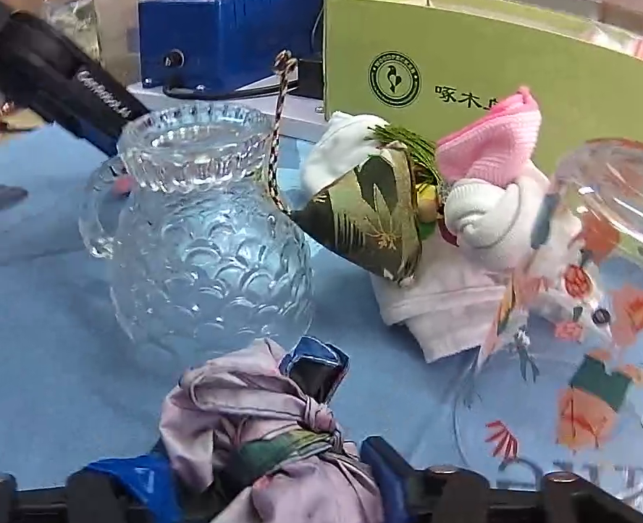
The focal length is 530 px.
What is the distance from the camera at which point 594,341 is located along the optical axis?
0.112 metres

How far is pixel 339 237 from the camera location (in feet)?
0.632

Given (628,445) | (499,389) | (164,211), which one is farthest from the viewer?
(164,211)

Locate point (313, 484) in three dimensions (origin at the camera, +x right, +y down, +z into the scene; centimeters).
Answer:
(-0.1, 4.6, 10.6)

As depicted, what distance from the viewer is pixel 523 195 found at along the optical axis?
169 millimetres

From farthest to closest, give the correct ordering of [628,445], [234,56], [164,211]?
1. [234,56]
2. [164,211]
3. [628,445]

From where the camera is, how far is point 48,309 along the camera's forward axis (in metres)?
0.216

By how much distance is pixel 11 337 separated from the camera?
0.658 ft

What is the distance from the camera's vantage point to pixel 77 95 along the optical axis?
19.7cm

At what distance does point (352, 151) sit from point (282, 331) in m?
0.123

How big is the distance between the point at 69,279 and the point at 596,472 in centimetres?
22.7

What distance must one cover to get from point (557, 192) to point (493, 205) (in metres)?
0.044

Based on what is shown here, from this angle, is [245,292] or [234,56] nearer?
[245,292]

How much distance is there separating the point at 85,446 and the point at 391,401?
0.106 meters

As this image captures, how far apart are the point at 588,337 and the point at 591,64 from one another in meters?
0.194

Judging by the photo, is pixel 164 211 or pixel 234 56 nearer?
pixel 164 211

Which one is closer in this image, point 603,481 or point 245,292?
point 603,481

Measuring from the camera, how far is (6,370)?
0.185 m

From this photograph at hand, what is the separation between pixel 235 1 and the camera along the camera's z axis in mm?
389

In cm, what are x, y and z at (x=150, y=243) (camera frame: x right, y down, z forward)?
(-5.6, -0.6, 17.2)

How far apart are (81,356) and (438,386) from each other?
136 millimetres

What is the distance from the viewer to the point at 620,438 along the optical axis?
0.115 m

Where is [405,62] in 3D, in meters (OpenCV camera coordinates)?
(0.051, -0.119, 0.306)
